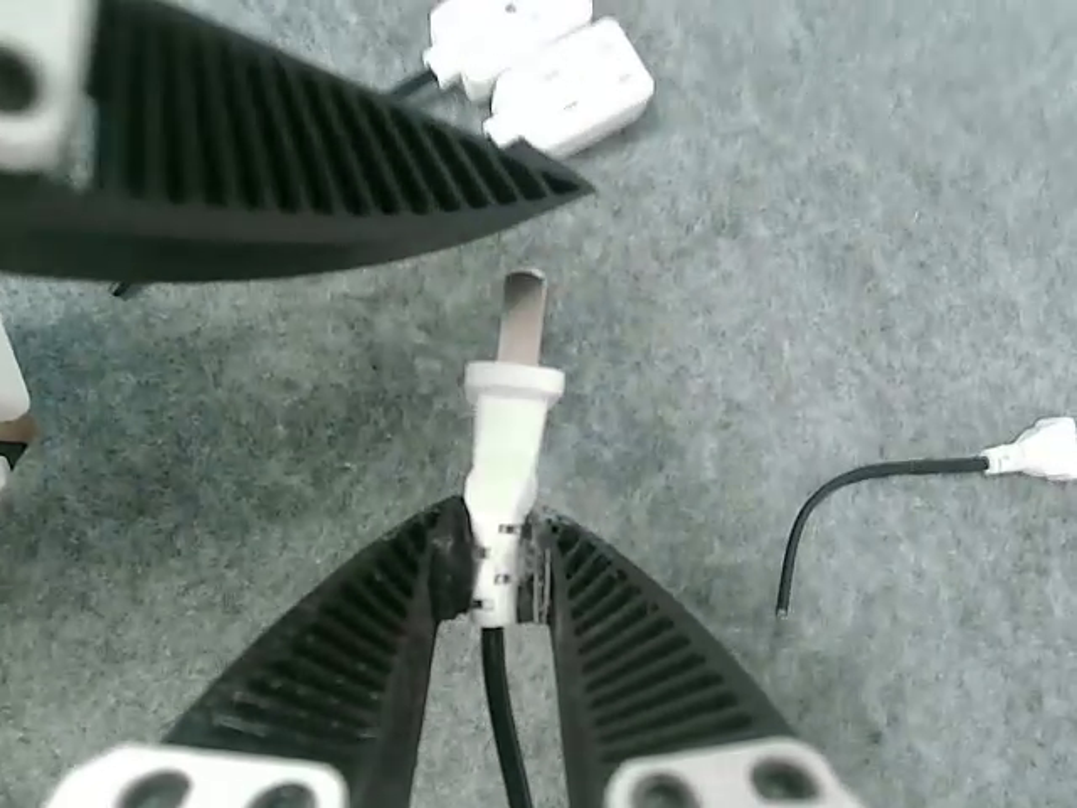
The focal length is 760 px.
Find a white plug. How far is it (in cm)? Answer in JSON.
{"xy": [584, 88], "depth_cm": 25.1}
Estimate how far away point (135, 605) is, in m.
0.218
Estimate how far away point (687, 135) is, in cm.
28.0
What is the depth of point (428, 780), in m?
0.230
